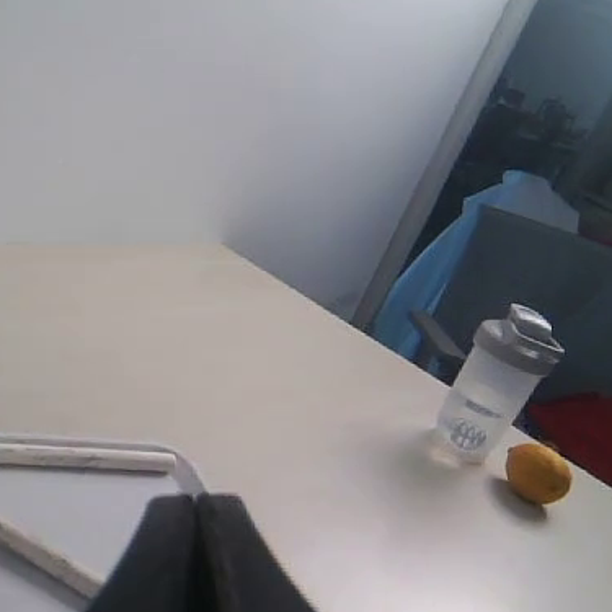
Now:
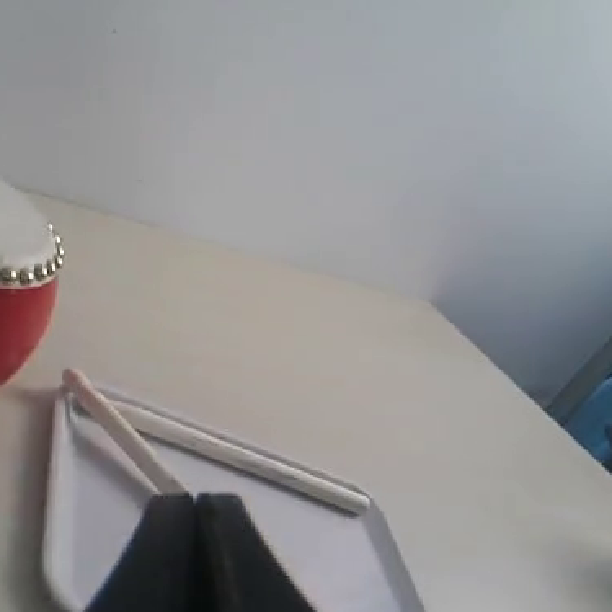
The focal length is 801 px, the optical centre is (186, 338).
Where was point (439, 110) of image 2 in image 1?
[172, 64]
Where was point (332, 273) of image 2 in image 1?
[119, 241]
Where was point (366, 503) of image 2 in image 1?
[173, 459]
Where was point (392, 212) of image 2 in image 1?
[159, 170]
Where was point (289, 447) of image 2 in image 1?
[92, 428]
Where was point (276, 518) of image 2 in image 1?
[86, 499]
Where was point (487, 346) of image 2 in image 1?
[288, 269]
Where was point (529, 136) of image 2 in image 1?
[265, 69]
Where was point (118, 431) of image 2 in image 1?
out of view
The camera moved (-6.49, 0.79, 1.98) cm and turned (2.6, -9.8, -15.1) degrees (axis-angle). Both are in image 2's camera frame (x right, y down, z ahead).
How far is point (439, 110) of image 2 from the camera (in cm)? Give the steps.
Same point in image 1: (172, 64)
Lens distortion: small
Corrected for the turn = (172, 64) rotated by (-2.6, 9.8, 15.1) degrees = (376, 123)
Parallax in x = 376 - 439 = -63 px
Pixels from centre = 376 - 186 = 190 px
Depth = (focal length · move right - pixels from centre · move ahead) / parallax = (801 · (-6.49) - 190 · 1.98) / (-63) = (-5198.49 - 376.2) / (-63) = -5574.69 / (-63) = 88.5 cm
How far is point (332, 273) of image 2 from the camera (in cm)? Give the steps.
Same point in image 1: (119, 241)
Lens distortion: small
Corrected for the turn = (119, 241) rotated by (-2.6, 9.8, 15.1) degrees = (278, 281)
Parallax in x = 278 - 332 = -54 px
Pixels from centre = 278 - 186 = 92 px
Depth = (focal length · move right - pixels from centre · move ahead) / parallax = (801 · (-6.49) - 92 · 1.98) / (-54) = (-5198.49 - 182.16) / (-54) = -5380.65 / (-54) = 99.6 cm
